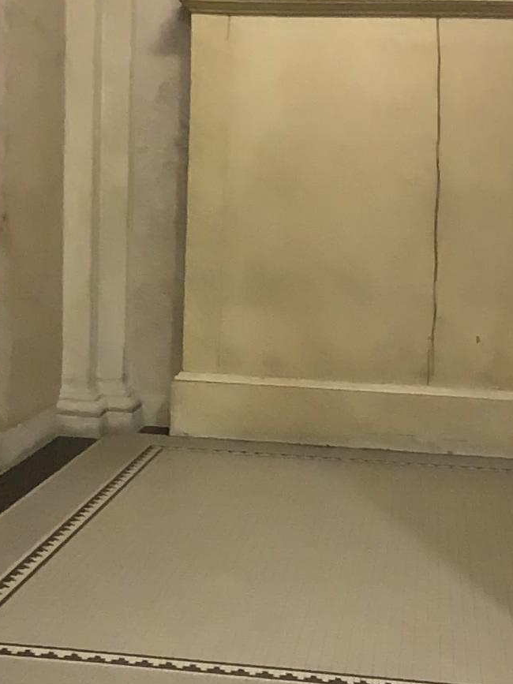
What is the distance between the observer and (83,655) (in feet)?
13.7

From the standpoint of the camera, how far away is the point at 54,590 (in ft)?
15.6

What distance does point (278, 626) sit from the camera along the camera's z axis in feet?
14.8

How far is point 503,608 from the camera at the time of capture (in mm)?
4746
